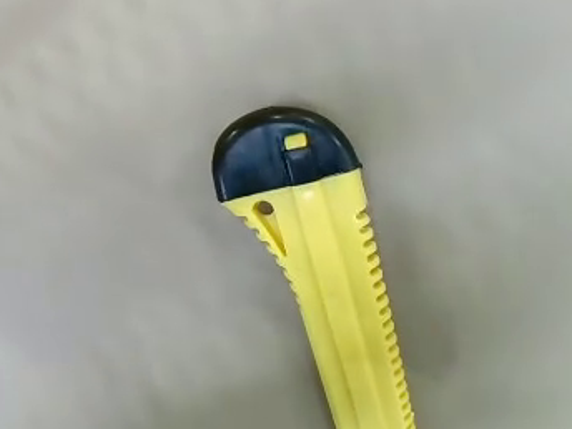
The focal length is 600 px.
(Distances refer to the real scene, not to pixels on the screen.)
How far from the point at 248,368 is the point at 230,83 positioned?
84 millimetres

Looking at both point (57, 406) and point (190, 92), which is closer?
point (190, 92)

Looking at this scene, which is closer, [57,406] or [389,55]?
[389,55]

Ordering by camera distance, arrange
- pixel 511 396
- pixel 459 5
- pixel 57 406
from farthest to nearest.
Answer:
pixel 57 406 → pixel 511 396 → pixel 459 5

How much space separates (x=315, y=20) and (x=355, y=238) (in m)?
0.059

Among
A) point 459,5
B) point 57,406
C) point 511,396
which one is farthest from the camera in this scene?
point 57,406

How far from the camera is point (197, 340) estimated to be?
178 mm

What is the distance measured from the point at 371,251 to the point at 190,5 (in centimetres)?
8.3

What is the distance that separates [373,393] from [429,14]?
105 mm

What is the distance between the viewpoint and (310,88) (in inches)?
6.26

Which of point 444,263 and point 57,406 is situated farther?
point 57,406

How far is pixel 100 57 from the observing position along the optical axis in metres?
0.164

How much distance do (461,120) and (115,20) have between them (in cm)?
9.9

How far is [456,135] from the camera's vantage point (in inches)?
6.17

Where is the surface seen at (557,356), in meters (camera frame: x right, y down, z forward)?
(0.082, 0.042, 0.165)

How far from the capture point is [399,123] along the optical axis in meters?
0.158

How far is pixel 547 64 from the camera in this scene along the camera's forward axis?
5.87 inches

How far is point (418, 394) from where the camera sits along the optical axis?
17.4 cm

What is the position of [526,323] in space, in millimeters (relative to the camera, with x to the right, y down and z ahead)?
(70, 31, 165)

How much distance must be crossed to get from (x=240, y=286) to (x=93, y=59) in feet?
0.258

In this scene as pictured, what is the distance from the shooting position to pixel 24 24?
164 mm

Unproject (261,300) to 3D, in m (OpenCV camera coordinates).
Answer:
(-0.007, 0.025, 0.173)

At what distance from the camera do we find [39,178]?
173 mm
